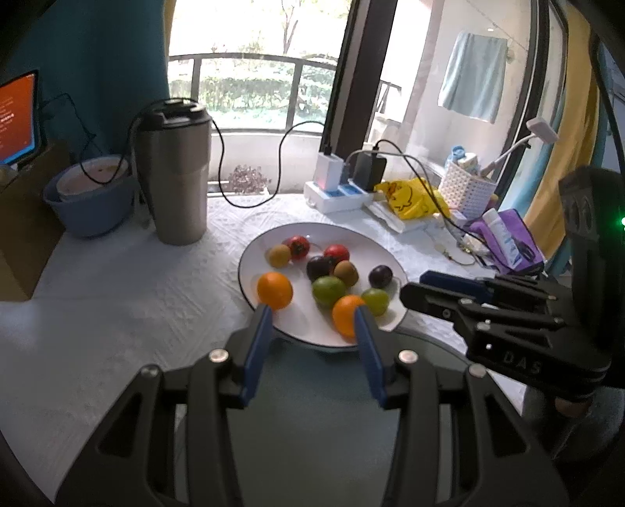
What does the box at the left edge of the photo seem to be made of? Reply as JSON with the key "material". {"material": "cardboard"}
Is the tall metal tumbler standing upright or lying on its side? Standing upright
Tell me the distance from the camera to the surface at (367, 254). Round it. 29 cm
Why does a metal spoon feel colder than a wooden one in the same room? Metal conducts heat away from your hand faster than wood does.
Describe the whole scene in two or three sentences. A table with a pale covering stands by a window, holding a plate of round fruits or vegetables, a large metal tumbler, a basin and some cables and small items. Black gripper fingers reach in from the bottom, and another black robotic gripper is on the right. Outside the window are a railing and greenery.
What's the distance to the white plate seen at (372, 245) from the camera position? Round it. 29 cm
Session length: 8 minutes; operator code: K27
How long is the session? The session is 8 minutes long.
